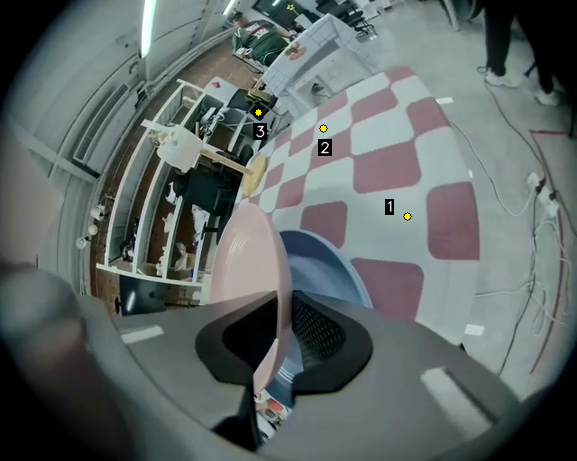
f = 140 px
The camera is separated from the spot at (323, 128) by 24.1 centimeters.
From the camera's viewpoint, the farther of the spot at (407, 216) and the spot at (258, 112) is the spot at (258, 112).
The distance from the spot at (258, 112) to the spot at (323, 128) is 216.5 centimeters.
